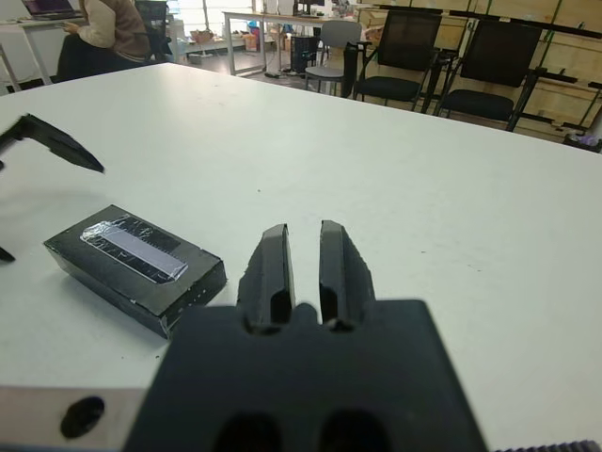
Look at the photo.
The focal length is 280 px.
How far is the box at column 133, row 268 to the surface at column 431, row 85? Report lengths in centimeters. Roughly is fine. Just the number. 256
Is the distance from the camera to the surface at column 87, row 337 smaller than the distance from the camera to the surface at column 503, row 202? yes
Nearer to camera: the surface at column 370, row 122, or the box at column 133, row 268? box at column 133, row 268
How far back is the surface at column 405, row 104 relative to the surface at column 415, row 157, as seen by the camera? Report lengths in centimeters. Roughly is fine. Just the number. 189
Which object has the greater depth, the surface at column 431, row 85 or the surface at column 99, row 304? surface at column 431, row 85
